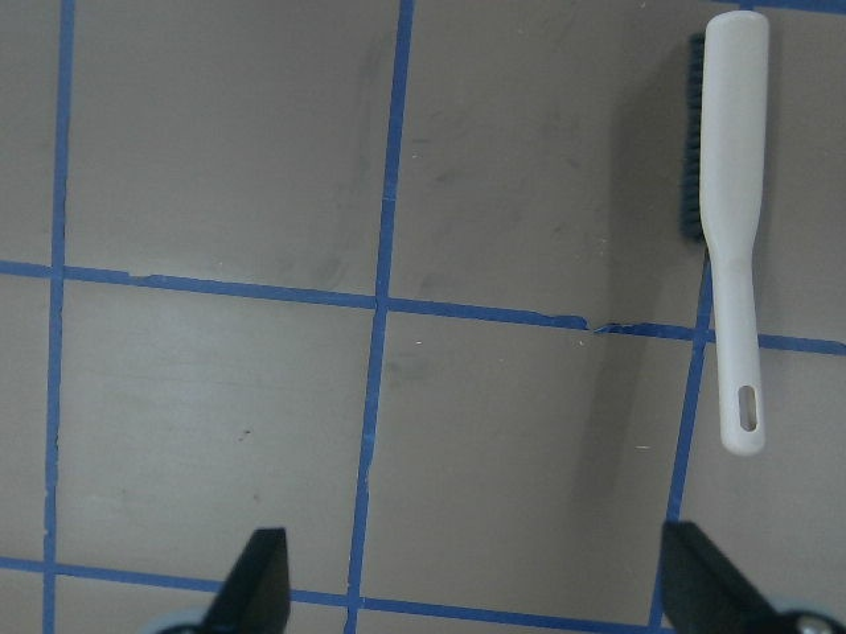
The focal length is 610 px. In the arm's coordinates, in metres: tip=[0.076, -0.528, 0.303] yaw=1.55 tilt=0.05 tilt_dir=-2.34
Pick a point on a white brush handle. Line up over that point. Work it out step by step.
White brush handle: at (738, 33)
Going straight down, the gripper lands at: (457, 369)
Gap right in the picture ≈ 0.176 m
Gap up in the picture ≈ 0.219 m
Picture right, in the arm's axes = (cos(yaw), sin(yaw)) = (cos(1.55), sin(1.55)) = (0.021, 1.000)
Picture up, in the arm's axes = (-sin(yaw), cos(yaw)) = (-1.000, 0.021)
Move = gap right × picture right + gap up × picture up = 0.176 × (0.021, 1.000) + 0.219 × (-1.000, 0.021) = (-0.215, 0.181) m
Target = tip + move = (0.076, -0.528) + (-0.215, 0.181) = (-0.139, -0.347) m
Length of the move = √((-0.215)² + 0.181²) = 0.281 m
Lined up before moving (within 0.02 m)? 0.281 ≥ 0.02, so no
